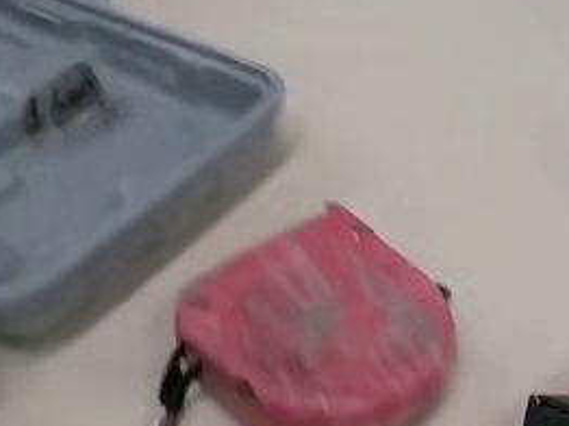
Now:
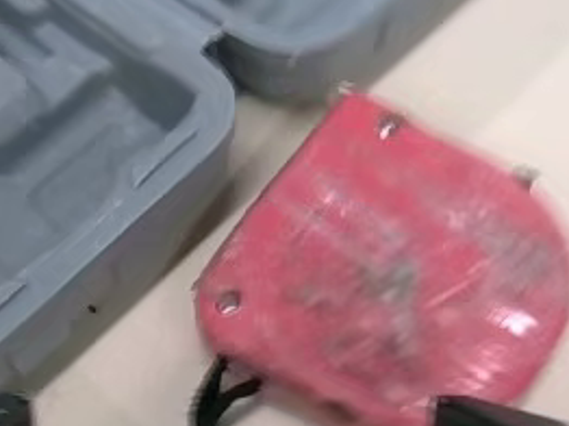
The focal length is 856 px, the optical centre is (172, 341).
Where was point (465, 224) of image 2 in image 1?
moved
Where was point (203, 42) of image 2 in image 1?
out of view
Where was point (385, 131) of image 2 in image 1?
moved
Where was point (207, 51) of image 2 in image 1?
out of view
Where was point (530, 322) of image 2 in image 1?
moved
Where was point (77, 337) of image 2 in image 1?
out of view
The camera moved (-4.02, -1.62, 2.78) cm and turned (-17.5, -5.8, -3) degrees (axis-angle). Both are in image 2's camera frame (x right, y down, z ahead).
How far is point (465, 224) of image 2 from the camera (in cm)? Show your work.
Same point in image 1: it moved, so can't triangulate
Depth ≈ 14.2 cm
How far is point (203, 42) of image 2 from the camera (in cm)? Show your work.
Same point in image 1: out of view, so can't triangulate
Depth ≈ 16.7 cm
